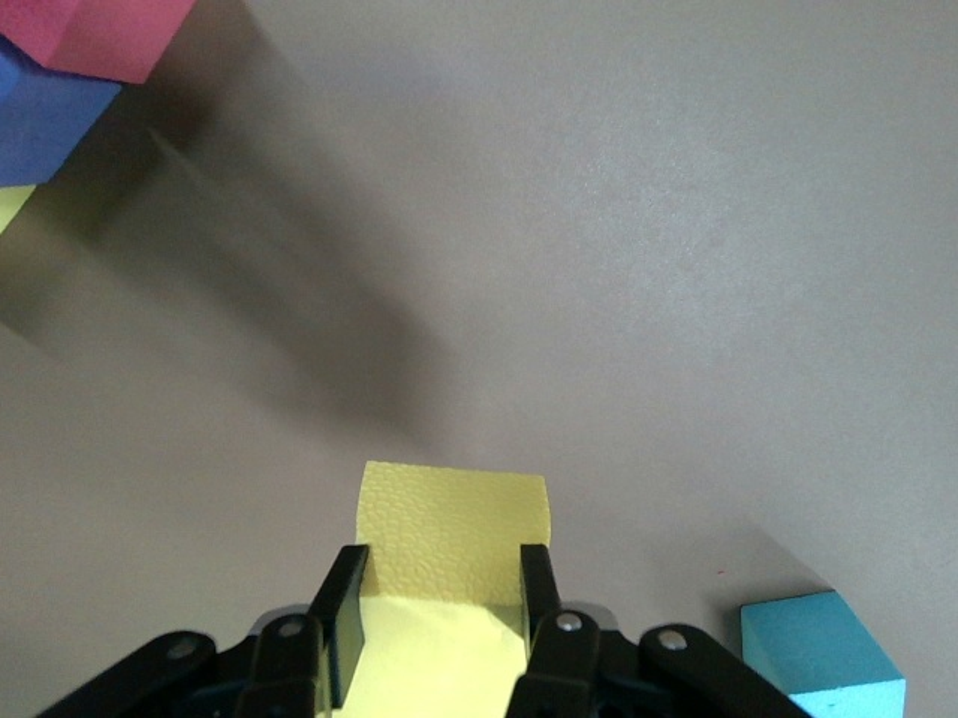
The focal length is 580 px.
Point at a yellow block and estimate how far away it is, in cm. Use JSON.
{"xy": [443, 531], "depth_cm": 16.2}
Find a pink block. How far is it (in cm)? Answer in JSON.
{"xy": [98, 38], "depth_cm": 20.2}
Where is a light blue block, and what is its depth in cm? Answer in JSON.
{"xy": [813, 649], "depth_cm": 31.5}
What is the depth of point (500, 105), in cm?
24.7
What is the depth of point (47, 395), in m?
0.297
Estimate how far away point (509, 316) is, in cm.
28.2
